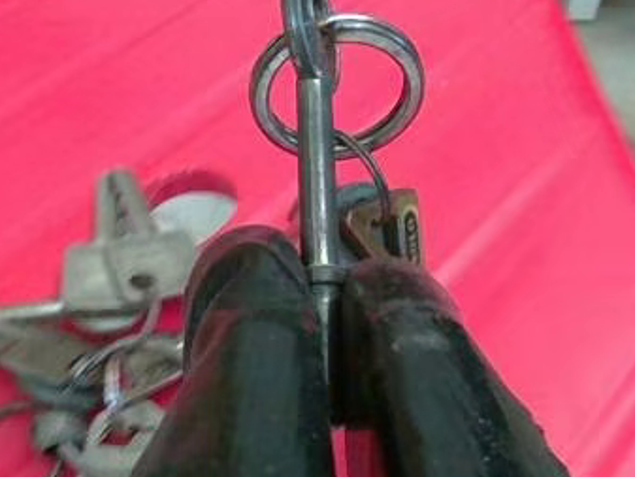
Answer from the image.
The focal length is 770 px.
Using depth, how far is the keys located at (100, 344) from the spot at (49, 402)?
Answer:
Around 1.8 centimeters, point to point.
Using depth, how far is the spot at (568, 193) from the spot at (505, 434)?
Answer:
Around 15.0 centimeters, point to point.
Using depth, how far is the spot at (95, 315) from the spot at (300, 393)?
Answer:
Around 12.3 centimeters, point to point.
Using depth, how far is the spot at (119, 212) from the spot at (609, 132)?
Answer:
Around 13.9 centimeters, point to point.
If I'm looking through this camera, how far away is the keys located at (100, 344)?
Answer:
It's 17.5 centimeters away.
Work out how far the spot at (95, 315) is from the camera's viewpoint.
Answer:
Roughly 17.5 centimeters from the viewpoint.
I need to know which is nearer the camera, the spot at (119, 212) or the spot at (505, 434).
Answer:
I'd say the spot at (505, 434).
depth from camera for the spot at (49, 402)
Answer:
The depth is 16.2 centimeters.
